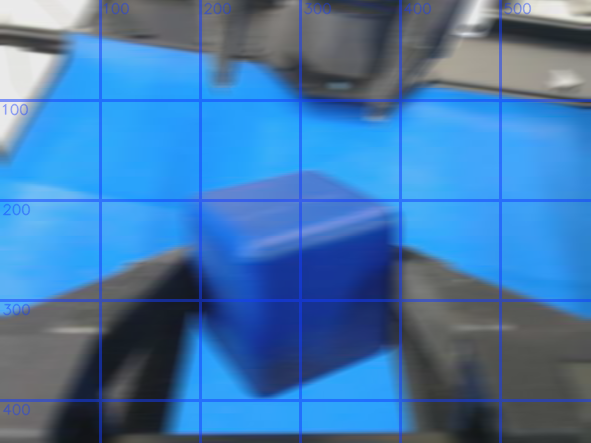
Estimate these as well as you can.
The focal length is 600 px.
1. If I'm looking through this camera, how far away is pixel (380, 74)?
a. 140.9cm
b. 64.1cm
b
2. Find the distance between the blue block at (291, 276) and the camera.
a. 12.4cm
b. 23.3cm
a
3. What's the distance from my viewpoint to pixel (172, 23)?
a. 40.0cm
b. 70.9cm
b
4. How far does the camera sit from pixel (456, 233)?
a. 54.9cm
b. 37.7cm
a
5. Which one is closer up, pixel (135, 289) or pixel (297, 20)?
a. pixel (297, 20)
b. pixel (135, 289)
b
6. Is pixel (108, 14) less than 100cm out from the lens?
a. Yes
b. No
a
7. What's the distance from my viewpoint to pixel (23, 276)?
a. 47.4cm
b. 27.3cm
a
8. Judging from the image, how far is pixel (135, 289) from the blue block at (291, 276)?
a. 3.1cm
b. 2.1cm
a
